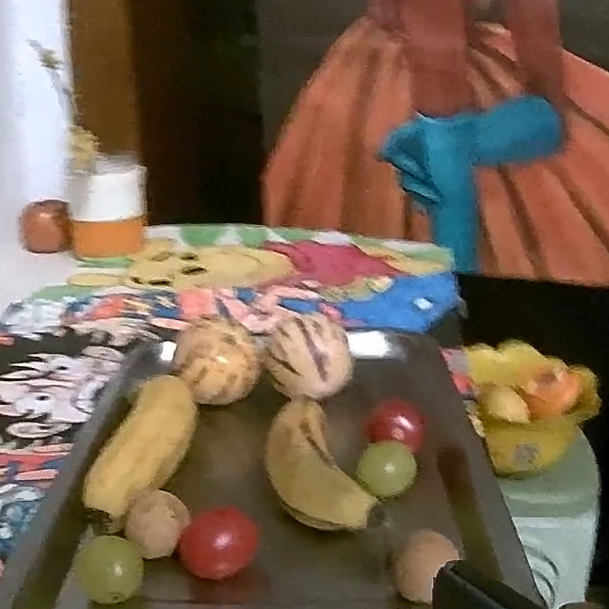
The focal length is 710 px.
Prompt: For a person standing opposite the camera and facing it, which side of the smooth green grape at pixel 111,569 is the glossy red tomato at pixel 218,542 on from their point of view, right or left?
Response: left

Prompt: Suppose two copies of the smooth green grape at pixel 111,569 slid sideways at the same speed in opposite directions. Which way, left or right, is the one that exits the photo last going?
Response: right

Prompt: If the wrist turned the camera away from the small yellow bowl at pixel 529,444, would it be turning right or left?
Response: left

